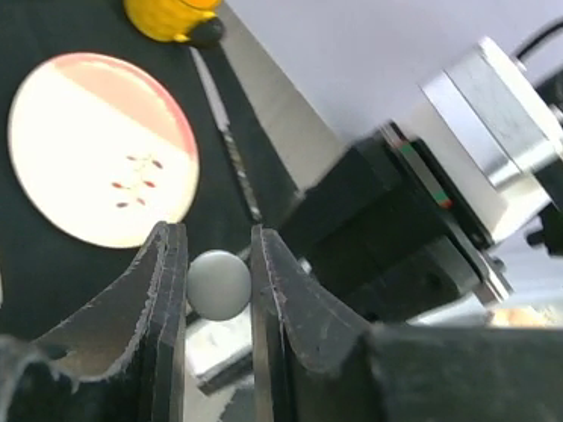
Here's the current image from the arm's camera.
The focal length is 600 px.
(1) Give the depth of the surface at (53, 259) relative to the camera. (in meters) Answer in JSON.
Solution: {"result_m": 0.532}
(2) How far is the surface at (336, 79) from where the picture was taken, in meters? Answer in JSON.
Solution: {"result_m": 0.869}
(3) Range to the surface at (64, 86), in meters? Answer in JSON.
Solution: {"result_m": 0.578}
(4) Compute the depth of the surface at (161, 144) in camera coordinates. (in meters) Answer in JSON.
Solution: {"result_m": 0.642}
